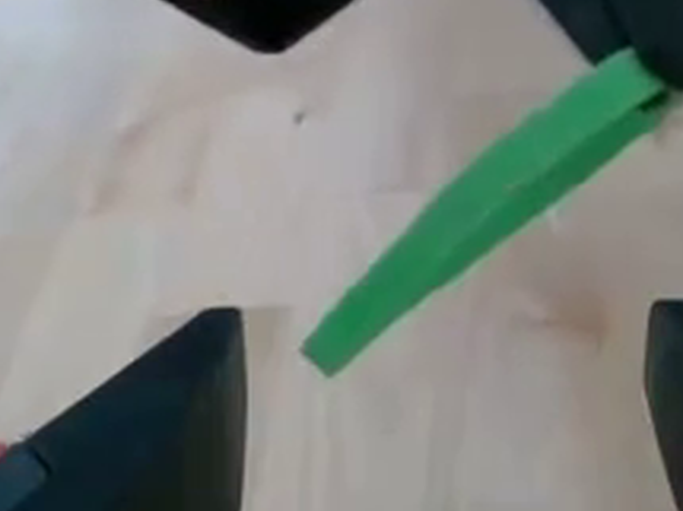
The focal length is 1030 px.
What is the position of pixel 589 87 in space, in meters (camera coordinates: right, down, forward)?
(0.030, -0.020, 0.123)

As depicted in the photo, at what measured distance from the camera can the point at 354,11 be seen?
1.399ft

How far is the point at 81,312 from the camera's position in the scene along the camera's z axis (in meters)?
0.343

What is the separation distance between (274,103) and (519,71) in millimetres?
94

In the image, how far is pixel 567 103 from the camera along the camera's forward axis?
0.123m

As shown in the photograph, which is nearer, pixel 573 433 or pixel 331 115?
pixel 573 433

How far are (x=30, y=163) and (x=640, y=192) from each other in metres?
0.240

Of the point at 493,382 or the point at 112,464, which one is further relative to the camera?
the point at 493,382

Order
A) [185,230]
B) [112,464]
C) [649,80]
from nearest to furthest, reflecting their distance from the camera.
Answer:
[112,464] → [649,80] → [185,230]

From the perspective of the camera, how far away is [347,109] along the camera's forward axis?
38.1 centimetres

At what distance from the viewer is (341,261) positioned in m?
0.325

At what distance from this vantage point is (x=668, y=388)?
0.336 ft

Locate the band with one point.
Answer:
(471, 236)

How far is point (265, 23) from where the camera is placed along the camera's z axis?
226 millimetres

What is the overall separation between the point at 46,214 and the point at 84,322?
0.214ft

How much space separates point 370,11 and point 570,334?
194mm

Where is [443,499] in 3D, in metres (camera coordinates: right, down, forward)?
(0.025, 0.059, 0.259)

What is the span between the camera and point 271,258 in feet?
1.099
